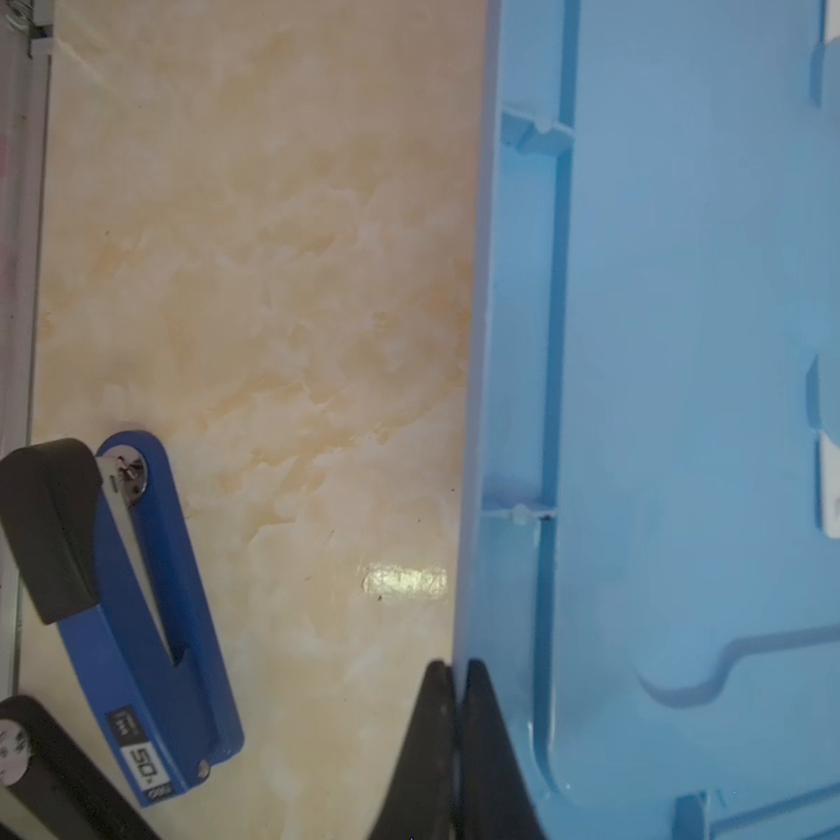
(1) Which side edge of the image is the blue lid not nearer to than the blue stapler, left or right?
Solution: left
(2) Which object has less sideways clearance from the picture's left border, the blue stapler or the blue lid?
Solution: the blue stapler
(3) If they were matching objects, which would take up fewer pixels in this wrist-camera shot, the blue stapler or the blue lid?
Solution: the blue stapler
(4) Does the blue stapler fall short of being as close to the camera as the blue lid?
Solution: yes
